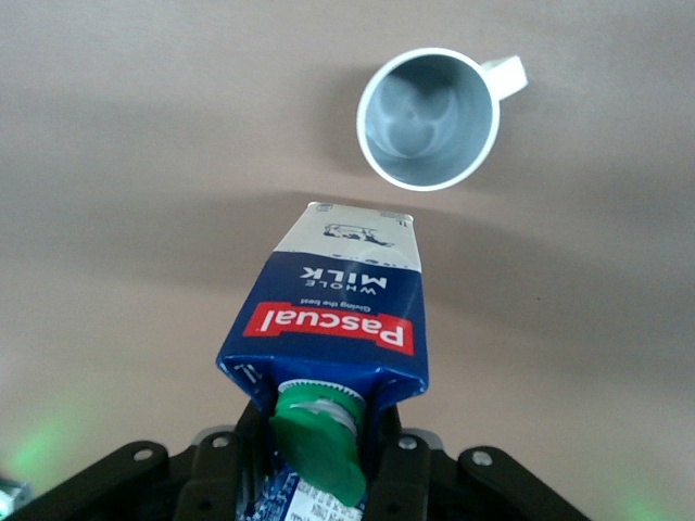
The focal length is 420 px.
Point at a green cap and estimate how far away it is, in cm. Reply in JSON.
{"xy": [319, 447], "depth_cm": 12.4}
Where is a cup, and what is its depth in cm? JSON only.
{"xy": [428, 111], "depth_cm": 32.9}
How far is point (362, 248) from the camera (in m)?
0.201
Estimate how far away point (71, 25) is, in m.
0.323
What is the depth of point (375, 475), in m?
0.129
